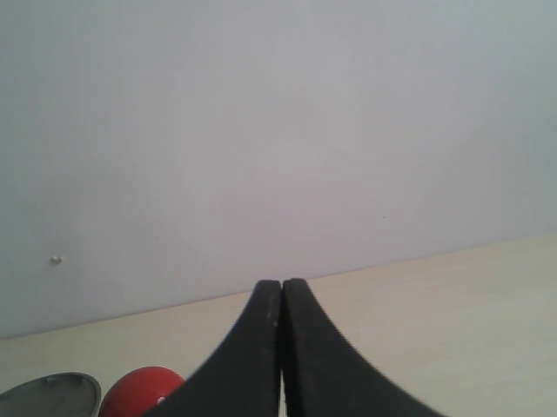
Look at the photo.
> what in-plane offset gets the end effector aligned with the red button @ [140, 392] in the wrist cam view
0.128 meters to the left, 0.246 meters down.
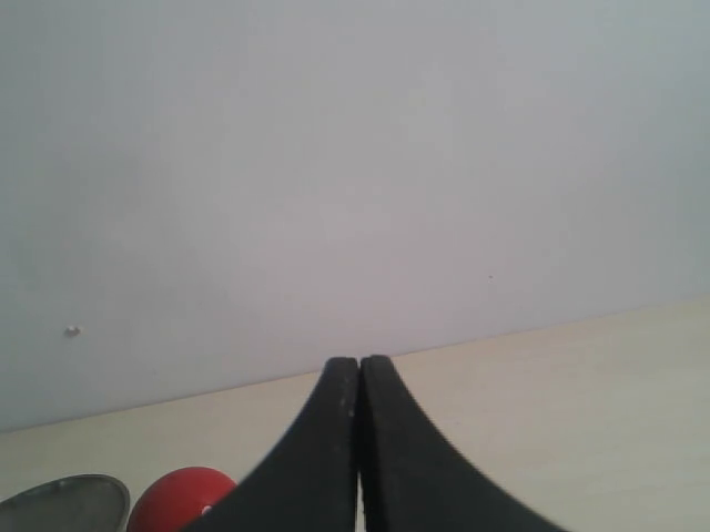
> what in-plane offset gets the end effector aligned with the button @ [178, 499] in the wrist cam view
0.129 meters to the left, 0.246 meters down.
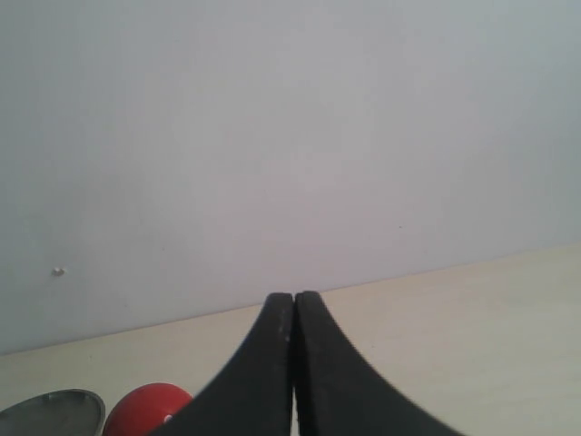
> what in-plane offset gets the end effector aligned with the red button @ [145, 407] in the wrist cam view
0.129 meters to the left, 0.245 meters down.
